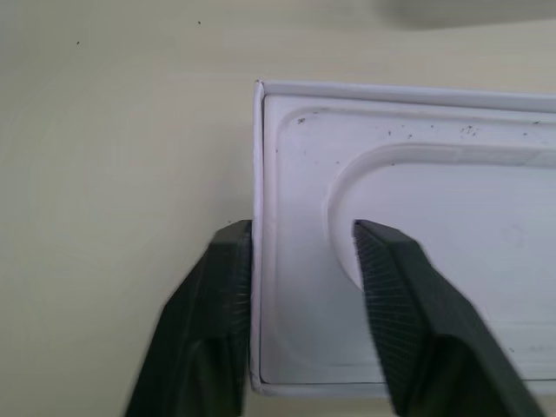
(1) Could you estimate how far pixel [185, 291] is from the camera (inches)? Just the number.
Solution: 2.7
(2) What depth would a depth sensor at the camera report for pixel [367, 112] (inches)? Just the number.
Solution: 4.6
(3) I'd like the distance from the camera to pixel [421, 114]. Report lengths in inches. Just the number.
Solution: 4.7
(4) Depth to pixel [486, 134], please. Report lengths in inches. Just the number.
Solution: 4.7
(5) what is distance of pixel [294, 277] to the camera
Report lengths in inches. Just the number.
Solution: 3.8
